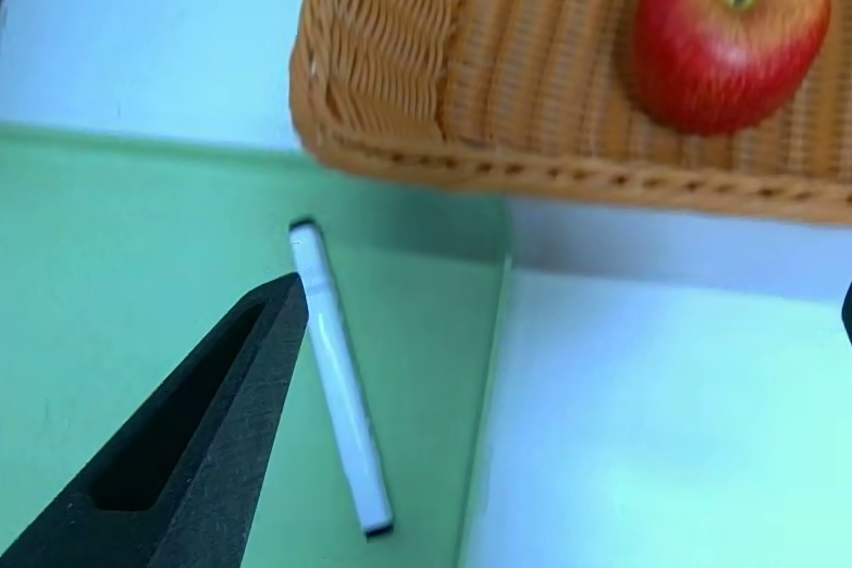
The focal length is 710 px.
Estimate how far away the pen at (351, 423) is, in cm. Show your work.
Real span ≈ 15.0 cm
Endpoints: (300, 222), (379, 534)
Span in pixels = √((379 - 300)² + (534 - 222)²) = 322 px
Distance from the camera = focal length × real span / span in pixels = 710 × 15.0 / 322 = 33.1 cm
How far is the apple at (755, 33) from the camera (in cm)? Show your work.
Real span ≈ 7.4 cm
Endpoints: (632, 33), (826, 33)
Span in pixels = 826 - 632 = 194 px
Distance from the camera = focal length × real span / span in pixels = 710 × 7.4 / 194 = 27.1 cm
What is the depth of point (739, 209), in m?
0.249
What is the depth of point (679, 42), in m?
0.273
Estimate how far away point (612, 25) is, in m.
0.347
